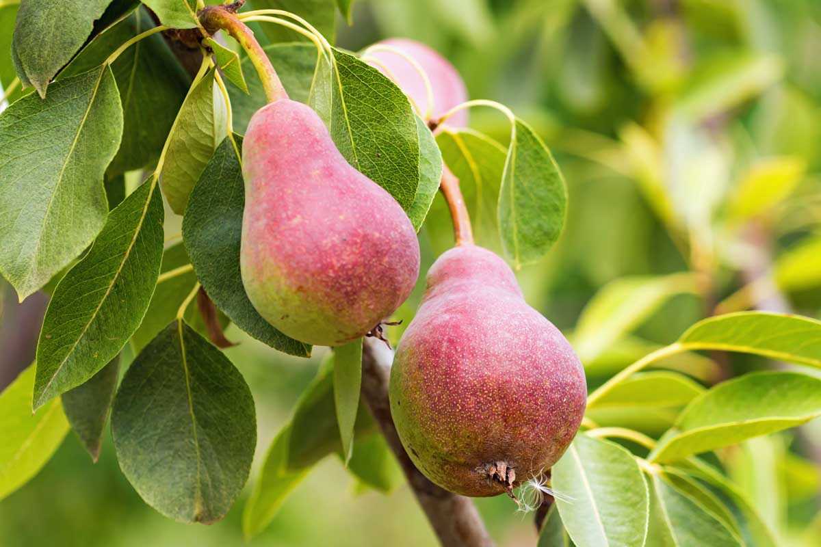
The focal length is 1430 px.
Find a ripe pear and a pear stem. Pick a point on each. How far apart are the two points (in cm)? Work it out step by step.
Ripe pear: pixel (484, 379), depth ≈ 45.6 cm
Pear stem: pixel (248, 44), depth ≈ 48.0 cm
Gap in the image plane ≈ 13.5 cm
Depth gap = 48.0 - 45.6 = 2.4 cm
Total distance = sqrt(gap in the image plane^2 + depth gap^2) = sqrt(13.5^2 + 2.4^2) = 13.7 cm
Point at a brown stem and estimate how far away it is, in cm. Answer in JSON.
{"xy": [456, 206], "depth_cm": 54.8}
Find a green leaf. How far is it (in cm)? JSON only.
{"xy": [102, 297], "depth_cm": 49.5}
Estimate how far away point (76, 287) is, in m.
0.493
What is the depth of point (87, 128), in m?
0.501
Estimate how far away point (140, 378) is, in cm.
53.4
